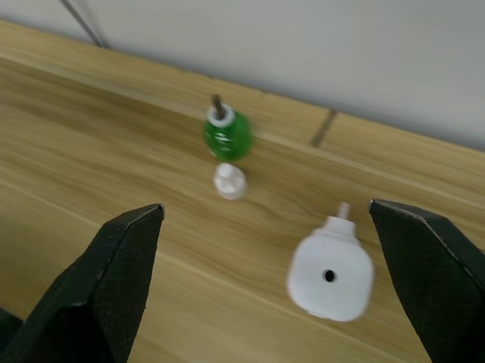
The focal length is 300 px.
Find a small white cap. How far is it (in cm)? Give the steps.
Pixel: (229, 179)
Edge pixels: (214, 181), (245, 181)
Apparent span = 245 − 214 = 31 px
Real span ≈ 2.7 cm
Distance = focal length × real span / apparent span = 300 × 2.7 / 31 = 26.1 cm
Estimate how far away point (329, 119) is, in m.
0.295
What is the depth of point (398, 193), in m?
0.260
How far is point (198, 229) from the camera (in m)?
0.267
